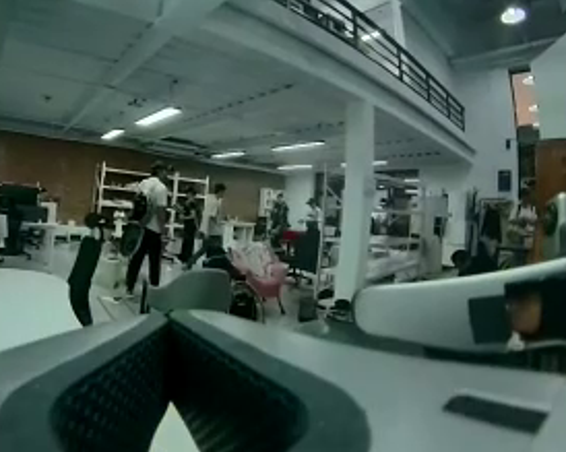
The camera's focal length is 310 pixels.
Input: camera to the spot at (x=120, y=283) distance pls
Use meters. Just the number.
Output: 4.04
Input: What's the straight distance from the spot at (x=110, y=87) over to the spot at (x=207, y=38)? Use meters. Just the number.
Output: 1.77
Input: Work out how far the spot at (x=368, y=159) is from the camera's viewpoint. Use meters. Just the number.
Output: 3.64
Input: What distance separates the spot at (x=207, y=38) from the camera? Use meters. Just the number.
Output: 2.07
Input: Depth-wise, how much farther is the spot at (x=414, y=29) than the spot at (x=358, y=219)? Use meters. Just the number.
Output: 2.10
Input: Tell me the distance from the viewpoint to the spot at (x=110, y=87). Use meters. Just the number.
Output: 3.04
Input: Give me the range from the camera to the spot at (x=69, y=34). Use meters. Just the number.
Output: 2.02
